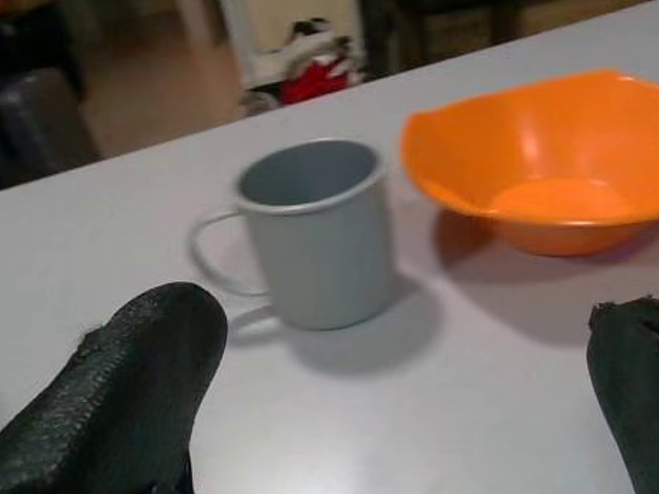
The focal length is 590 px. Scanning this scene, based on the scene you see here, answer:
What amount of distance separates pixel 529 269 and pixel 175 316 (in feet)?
0.943

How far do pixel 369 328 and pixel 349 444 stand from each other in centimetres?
7.6

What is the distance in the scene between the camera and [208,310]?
0.103m

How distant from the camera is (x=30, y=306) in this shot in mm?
408

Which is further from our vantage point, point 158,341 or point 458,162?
point 458,162

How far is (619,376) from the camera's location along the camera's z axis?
87 mm

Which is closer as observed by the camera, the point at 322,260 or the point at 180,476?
the point at 180,476

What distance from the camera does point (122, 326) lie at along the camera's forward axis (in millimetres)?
79

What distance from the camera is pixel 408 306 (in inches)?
13.01

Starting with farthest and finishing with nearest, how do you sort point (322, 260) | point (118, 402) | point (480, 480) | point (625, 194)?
1. point (625, 194)
2. point (322, 260)
3. point (480, 480)
4. point (118, 402)

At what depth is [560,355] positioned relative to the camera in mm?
278

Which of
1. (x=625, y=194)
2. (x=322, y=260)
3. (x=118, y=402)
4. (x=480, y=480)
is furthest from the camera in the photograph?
(x=625, y=194)

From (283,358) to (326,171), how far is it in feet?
0.368

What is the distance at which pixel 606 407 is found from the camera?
0.321 ft

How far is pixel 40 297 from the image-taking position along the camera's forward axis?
0.415 m

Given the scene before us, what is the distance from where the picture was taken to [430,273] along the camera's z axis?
35.2 cm

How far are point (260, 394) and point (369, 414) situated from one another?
0.059m

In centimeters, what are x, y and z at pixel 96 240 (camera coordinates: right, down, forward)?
(-18.3, -0.5, 47.3)

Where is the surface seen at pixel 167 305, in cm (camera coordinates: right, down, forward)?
(-2.4, 0.9, 8.9)

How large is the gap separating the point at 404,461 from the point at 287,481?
0.051 m

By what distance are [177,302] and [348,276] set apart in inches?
8.44

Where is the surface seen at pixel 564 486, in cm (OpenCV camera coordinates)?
(9.1, 9.3, 22.0)

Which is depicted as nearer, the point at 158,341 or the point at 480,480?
the point at 158,341
